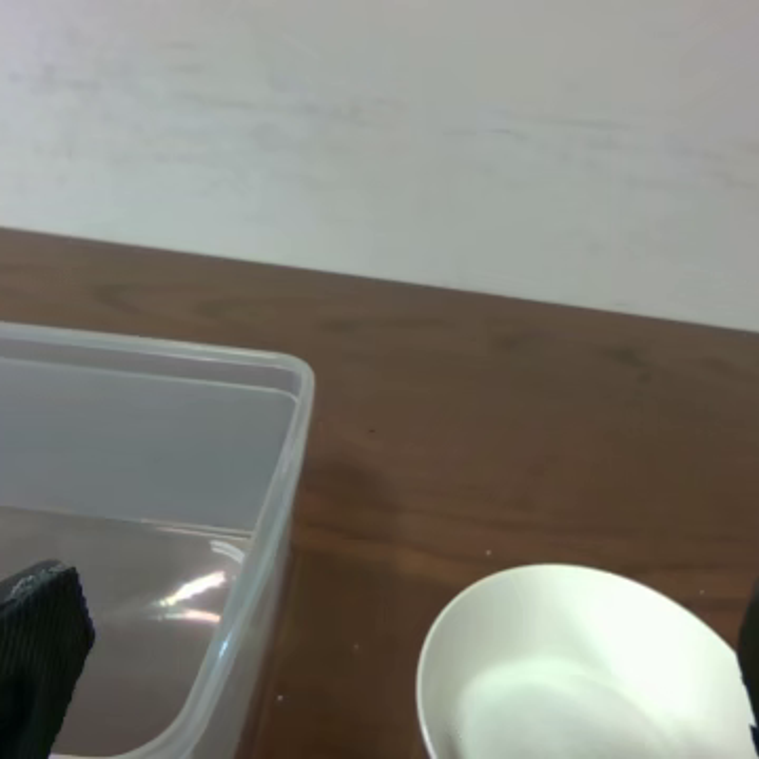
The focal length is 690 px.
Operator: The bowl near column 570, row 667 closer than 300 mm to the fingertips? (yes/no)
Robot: yes
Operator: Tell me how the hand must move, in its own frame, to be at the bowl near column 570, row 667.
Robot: right: 68 mm / down: 154 mm / forward: 134 mm
